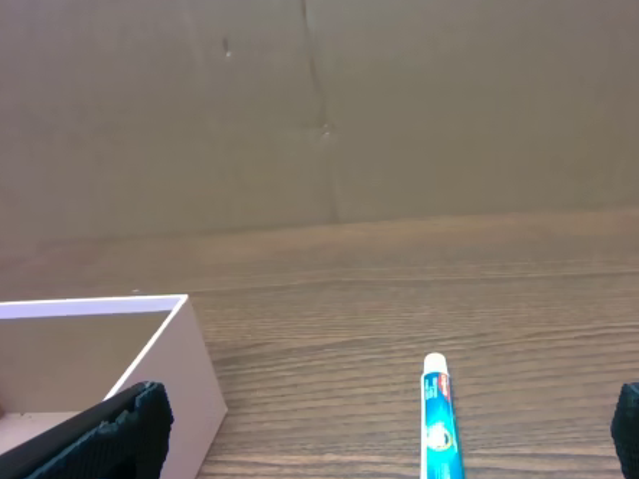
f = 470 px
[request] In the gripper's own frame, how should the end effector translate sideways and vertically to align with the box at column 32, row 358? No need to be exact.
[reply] 26 centimeters to the left, then 15 centimeters down
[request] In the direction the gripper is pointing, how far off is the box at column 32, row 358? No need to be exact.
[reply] 20 centimeters
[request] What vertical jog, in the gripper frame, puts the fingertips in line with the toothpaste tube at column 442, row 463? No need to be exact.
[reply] 16 centimeters down
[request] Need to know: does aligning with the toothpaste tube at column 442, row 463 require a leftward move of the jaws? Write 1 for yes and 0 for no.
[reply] 0
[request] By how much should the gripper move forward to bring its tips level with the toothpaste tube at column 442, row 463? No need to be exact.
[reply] 12 centimeters
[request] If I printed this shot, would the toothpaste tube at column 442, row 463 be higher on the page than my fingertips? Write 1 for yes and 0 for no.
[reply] 0
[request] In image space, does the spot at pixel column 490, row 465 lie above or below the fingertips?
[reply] below
